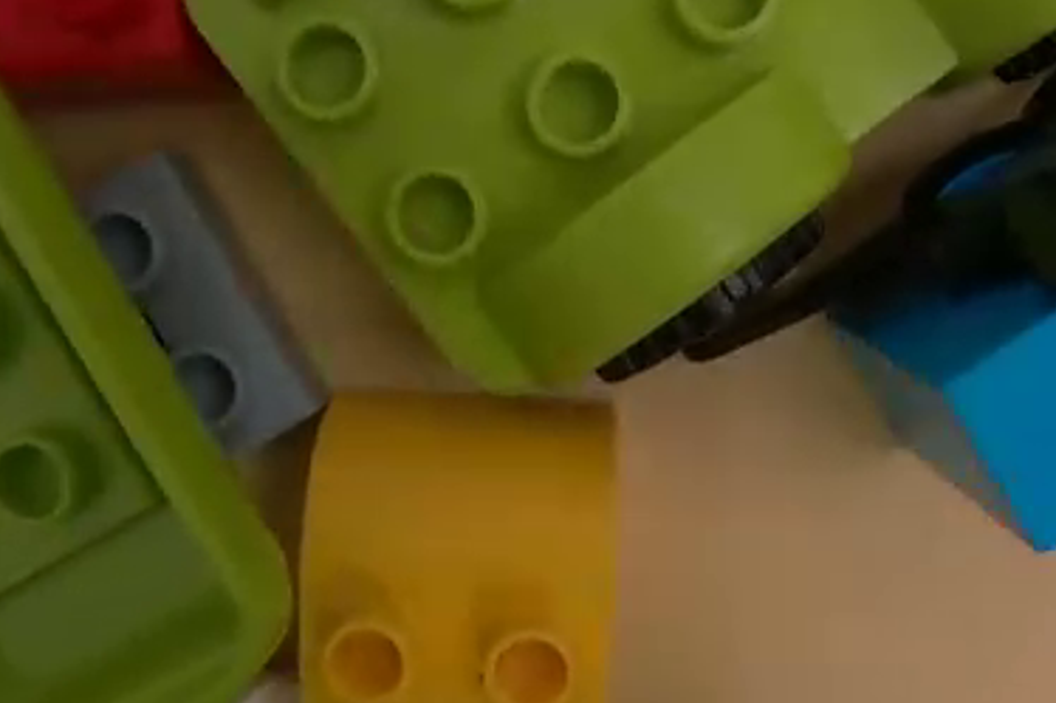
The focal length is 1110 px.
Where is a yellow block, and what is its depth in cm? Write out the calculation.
Position in the image: (461, 512)
Edge pixels: (300, 655), (608, 670)
Size in pixels = sqrt((608 - 300)^2 + (670 - 655)^2) = 308 px
True size: about 3.1 cm
Distance from the camera = focal length * true size / size in pixels = 1110 * 3.1 / 308 = 11.2 cm
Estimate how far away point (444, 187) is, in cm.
10.4
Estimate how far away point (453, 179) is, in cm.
10.2
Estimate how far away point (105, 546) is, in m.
0.111
